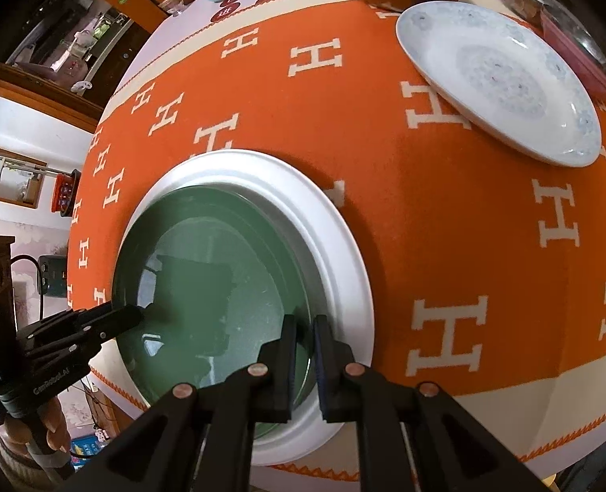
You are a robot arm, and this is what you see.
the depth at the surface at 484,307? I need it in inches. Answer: 4.1 in
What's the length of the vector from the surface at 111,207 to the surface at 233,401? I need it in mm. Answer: 287 mm
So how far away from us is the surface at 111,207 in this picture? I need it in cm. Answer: 22.6 cm
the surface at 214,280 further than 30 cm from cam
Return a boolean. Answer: false
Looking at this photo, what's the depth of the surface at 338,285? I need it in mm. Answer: 114 mm
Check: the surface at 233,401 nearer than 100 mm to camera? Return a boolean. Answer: true
